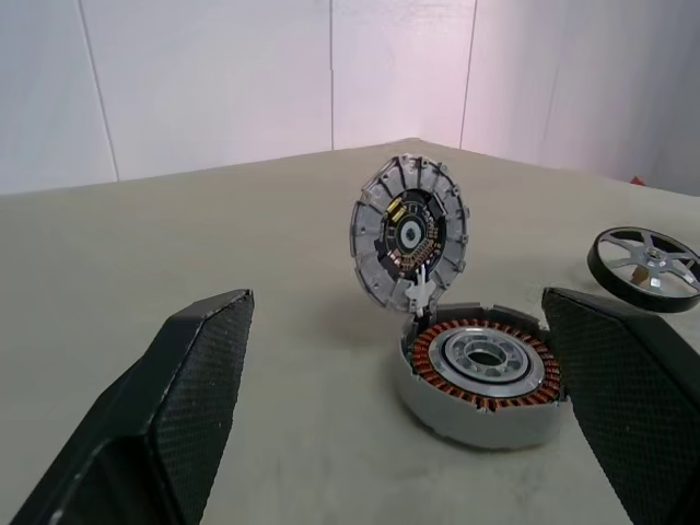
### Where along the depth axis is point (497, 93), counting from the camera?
91.5 cm.

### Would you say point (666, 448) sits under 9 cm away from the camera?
Yes.

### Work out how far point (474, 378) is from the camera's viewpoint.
17.8 cm.

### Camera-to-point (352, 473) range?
16.9 cm.

